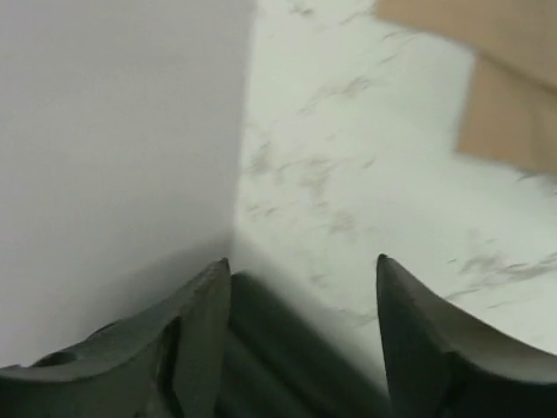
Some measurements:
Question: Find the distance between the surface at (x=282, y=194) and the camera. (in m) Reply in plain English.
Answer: The surface at (x=282, y=194) lies at roughly 0.42 m from the camera.

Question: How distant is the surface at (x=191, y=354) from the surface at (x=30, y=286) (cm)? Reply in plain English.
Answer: The Euclidean distance from the surface at (x=30, y=286) to the surface at (x=191, y=354) measures 30 cm.

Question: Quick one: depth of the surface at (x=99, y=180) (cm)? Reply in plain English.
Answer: The camera sees the surface at (x=99, y=180) at a depth of 36 cm.

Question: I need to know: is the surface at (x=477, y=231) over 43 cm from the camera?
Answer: No

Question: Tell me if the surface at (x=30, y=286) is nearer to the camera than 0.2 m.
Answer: No

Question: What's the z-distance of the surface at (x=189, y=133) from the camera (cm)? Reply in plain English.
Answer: In camera coordinates, the surface at (x=189, y=133) has a depth of 40 cm.

